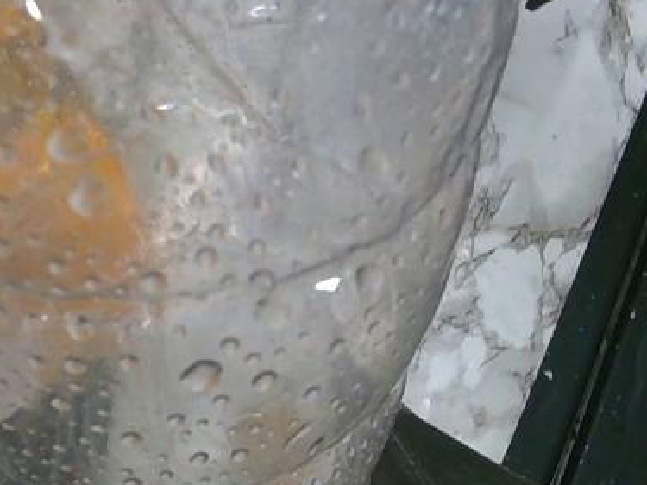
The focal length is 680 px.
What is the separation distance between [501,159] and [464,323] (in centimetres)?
10.0

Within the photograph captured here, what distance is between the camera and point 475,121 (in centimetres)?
6.8

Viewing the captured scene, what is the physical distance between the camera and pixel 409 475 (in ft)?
0.282

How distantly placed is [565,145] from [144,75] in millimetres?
396

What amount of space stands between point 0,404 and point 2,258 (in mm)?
18

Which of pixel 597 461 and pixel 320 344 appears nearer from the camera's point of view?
pixel 320 344

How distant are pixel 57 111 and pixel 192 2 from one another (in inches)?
0.51

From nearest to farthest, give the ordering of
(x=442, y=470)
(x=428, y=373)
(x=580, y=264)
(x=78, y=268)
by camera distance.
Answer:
(x=78, y=268) → (x=442, y=470) → (x=428, y=373) → (x=580, y=264)

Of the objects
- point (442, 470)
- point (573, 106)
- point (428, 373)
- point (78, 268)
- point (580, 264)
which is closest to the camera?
point (78, 268)

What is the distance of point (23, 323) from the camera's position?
56mm

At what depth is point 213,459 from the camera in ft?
0.219

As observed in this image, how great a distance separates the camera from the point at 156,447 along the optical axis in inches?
2.52

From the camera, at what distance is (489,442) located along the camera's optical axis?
0.344 m

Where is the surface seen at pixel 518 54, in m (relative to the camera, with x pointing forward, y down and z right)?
(0.424, -0.111, 0.115)

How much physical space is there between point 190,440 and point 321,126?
0.106 feet

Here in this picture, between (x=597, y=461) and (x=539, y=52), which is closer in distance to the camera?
(x=597, y=461)

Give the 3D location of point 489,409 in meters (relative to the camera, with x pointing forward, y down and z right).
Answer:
(0.349, 0.086, 0.084)

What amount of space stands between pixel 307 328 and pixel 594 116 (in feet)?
1.332

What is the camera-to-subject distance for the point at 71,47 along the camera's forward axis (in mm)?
49

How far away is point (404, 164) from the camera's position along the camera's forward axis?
6.3 centimetres

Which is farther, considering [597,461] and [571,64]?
[571,64]

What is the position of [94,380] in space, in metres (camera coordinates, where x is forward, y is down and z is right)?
(0.059, 0.012, -0.021)

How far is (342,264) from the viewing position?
6.2 cm
